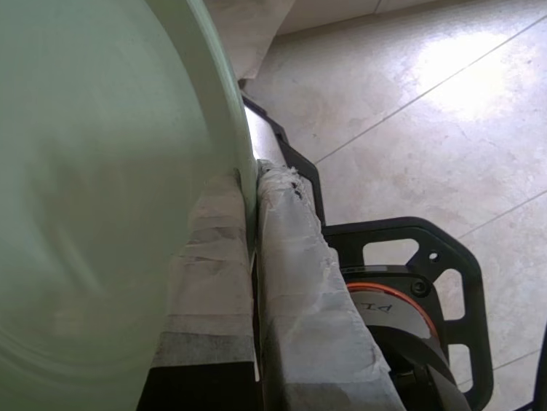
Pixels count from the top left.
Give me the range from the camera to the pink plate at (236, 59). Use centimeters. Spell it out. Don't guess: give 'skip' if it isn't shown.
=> skip
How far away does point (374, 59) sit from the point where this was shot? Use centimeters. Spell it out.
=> one hundred eleven centimetres
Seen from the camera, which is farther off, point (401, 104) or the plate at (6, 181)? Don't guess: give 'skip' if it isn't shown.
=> point (401, 104)
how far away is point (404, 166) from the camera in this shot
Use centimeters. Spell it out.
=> one hundred sixteen centimetres
